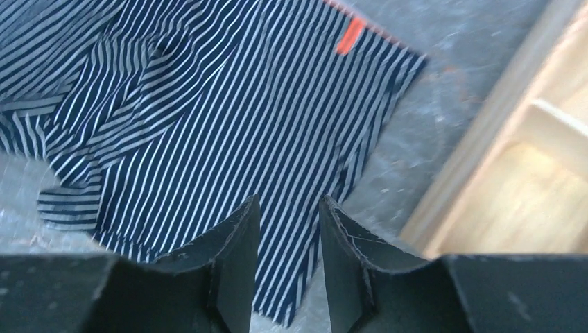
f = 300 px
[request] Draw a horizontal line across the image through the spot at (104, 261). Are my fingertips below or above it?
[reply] above
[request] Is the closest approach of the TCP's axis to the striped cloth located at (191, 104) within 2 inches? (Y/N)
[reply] N
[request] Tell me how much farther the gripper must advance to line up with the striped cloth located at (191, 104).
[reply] 10.3 centimeters
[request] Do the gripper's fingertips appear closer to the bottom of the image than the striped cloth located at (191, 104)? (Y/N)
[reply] Y
